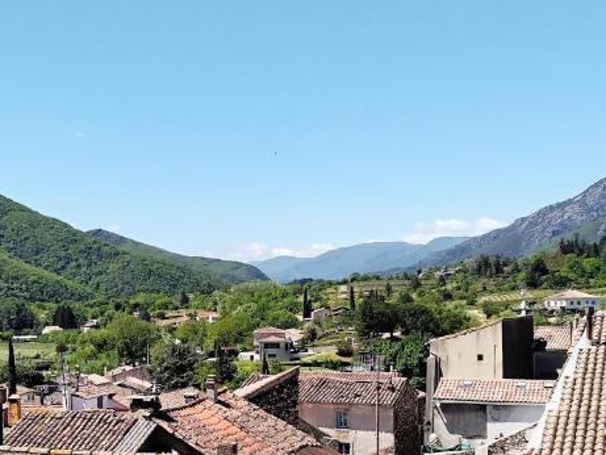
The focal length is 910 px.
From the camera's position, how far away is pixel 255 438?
3073 cm

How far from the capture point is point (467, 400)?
4513cm

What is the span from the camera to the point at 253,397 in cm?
4410

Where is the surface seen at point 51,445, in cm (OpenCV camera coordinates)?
(-633, 549, 2216)

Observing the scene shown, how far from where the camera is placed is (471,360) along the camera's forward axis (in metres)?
56.2

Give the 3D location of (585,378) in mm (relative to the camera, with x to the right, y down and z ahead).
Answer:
(6119, 3294, 19663)

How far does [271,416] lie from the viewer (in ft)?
125

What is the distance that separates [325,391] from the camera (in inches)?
2136

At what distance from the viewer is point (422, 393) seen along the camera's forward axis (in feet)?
212

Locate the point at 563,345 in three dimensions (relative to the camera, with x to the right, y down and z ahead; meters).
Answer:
(18.54, 8.50, 64.89)

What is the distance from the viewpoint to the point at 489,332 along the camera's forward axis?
179 feet

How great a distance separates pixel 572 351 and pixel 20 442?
47.2 ft

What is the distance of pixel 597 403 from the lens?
1829 cm
